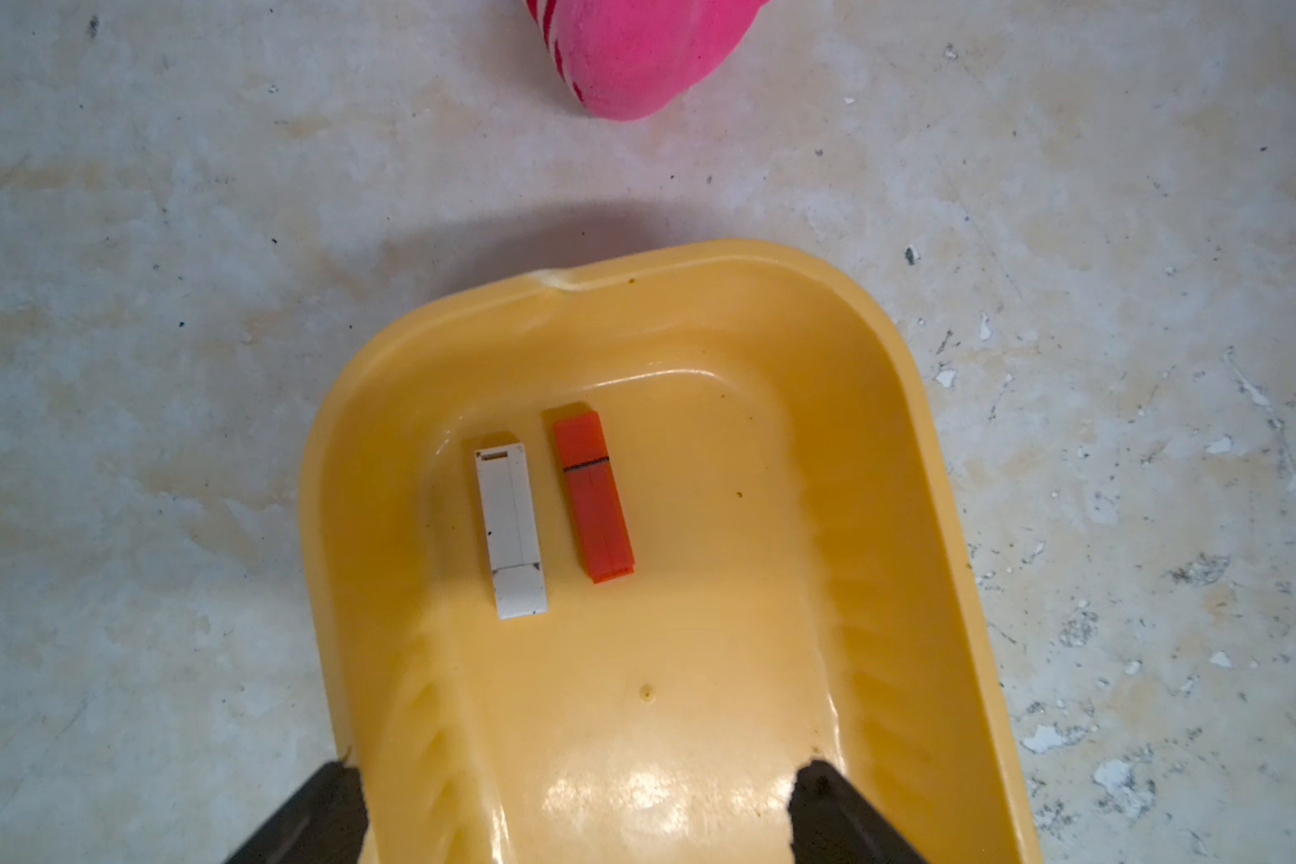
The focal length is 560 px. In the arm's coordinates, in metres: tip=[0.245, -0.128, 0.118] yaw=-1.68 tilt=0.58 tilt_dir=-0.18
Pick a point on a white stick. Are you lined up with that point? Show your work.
White stick: pixel (510, 529)
Going straight down, the gripper lands at: (577, 656)
Error right in the picture ≈ -0.024 m
Error up in the picture ≈ 0.042 m
Picture right, in the arm's axes = (cos(yaw), sin(yaw)) = (cos(-1.68), sin(-1.68)) = (-0.109, -0.994)
Picture up, in the arm's axes = (-sin(yaw), cos(yaw)) = (0.994, -0.109)
Move = error right × picture right + error up × picture up = -0.024 × (-0.109, -0.994) + 0.042 × (0.994, -0.109) = (0.044, 0.019) m
New position = tip + move = (0.245, -0.128) + (0.044, 0.019) = (0.289, -0.109) m
Length of the move = √(0.044² + 0.019²) = 0.048 m
Lined up (within 0.02 m)? 0.048 ≥ 0.02, so no
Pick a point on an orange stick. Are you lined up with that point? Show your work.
Orange stick: pixel (594, 495)
Going straight down, the gripper lands at: (577, 656)
Error right in the picture ≈ 0.005 m
Error up in the picture ≈ 0.052 m
Picture right, in the arm's axes = (cos(yaw), sin(yaw)) = (cos(-1.68), sin(-1.68)) = (-0.109, -0.994)
Picture up, in the arm's axes = (-sin(yaw), cos(yaw)) = (0.994, -0.109)
Move = error right × picture right + error up × picture up = 0.005 × (-0.109, -0.994) + 0.052 × (0.994, -0.109) = (0.051, -0.011) m
New position = tip + move = (0.245, -0.128) + (0.051, -0.011) = (0.296, -0.139) m
Length of the move = √(0.051² + (-0.011)²) = 0.052 m
Lined up (within 0.02 m)? 0.052 ≥ 0.02, so no
